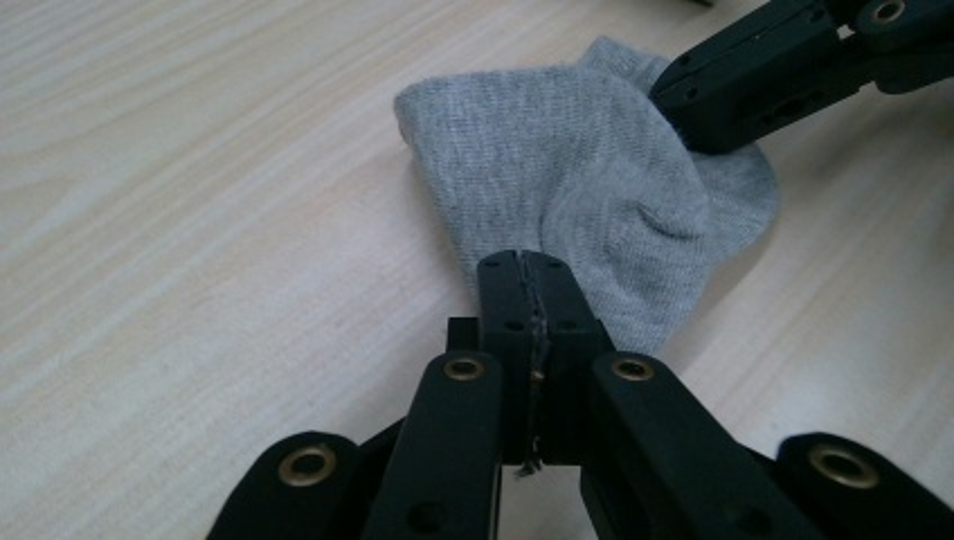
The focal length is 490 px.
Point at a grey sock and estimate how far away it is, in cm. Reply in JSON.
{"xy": [561, 172], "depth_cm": 11.5}
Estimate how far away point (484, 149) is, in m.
0.100
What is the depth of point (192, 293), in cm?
12.1
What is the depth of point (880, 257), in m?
0.124
